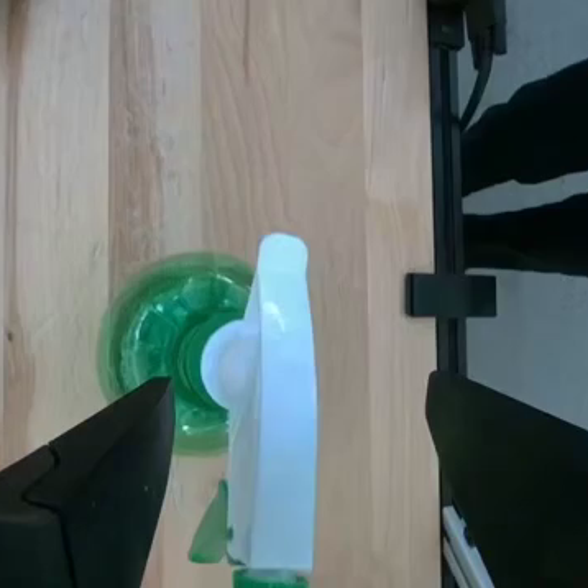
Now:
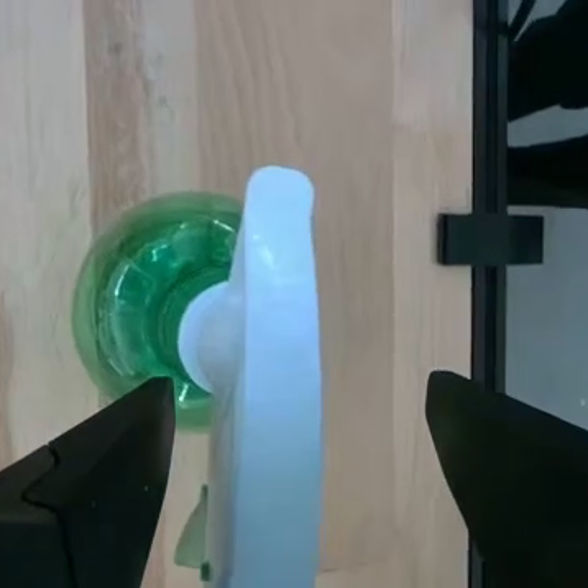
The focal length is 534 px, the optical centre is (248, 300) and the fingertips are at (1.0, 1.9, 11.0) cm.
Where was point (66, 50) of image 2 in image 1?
[92, 132]
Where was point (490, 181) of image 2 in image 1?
[449, 246]
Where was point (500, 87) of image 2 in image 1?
[454, 168]
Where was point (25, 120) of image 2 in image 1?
[55, 189]
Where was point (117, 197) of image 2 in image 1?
[131, 255]
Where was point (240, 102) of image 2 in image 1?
[237, 177]
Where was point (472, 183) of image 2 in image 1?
[433, 247]
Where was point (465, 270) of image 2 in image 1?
[430, 321]
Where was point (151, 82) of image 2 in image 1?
[162, 159]
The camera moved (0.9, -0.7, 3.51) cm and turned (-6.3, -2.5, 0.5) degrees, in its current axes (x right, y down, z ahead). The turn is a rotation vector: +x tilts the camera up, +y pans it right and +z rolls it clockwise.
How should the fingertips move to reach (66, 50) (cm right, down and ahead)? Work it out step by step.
Match in image 1: (92, 132)
Lens distortion: small
Corrected for the turn = (92, 132) rotated by (6.3, 2.5, -0.5) degrees = (109, 69)
Shift in x = 109 - 66 = 43 px
Pixels from centre = 109 - 248 = -139 px
Depth = (focal length × move right - pixels from centre × move ahead) / shift = (534 × 0.9 - (-139) × 3.51) / 43 = (480.6 - (-487.89)) / 43 = 968.49 / 43 = 22.5 cm
Right of the camera = (x - centre x) × depth / focal length = (66 - 248) × 22.5 / 534 = -7.7 cm
Down from the camera = (y - centre y) × depth / focal length = (50 - 300) × 22.5 / 534 = -10.5 cm
Offset = (right, down, depth) - fingertips = (-7.7, -10.5, 22.5) - (1.0, 1.9, 11.0) = (-8.7, -12.4, 11.5) cm
Between the fingers? no
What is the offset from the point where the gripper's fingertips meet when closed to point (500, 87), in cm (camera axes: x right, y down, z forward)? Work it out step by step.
Match in image 1: (454, 168)
Lens distortion: small, but the shift is too small to rely on once the turn is undone
Depth ≈ 26.6 cm
Right of the camera ≈ 12.7 cm
Down from the camera ≈ -10.7 cm
Offset = (right, down, depth) - fingertips = (12.7, -10.7, 26.6) - (1.0, 1.9, 11.0) = (11.7, -12.6, 15.6) cm
Between the fingers? no
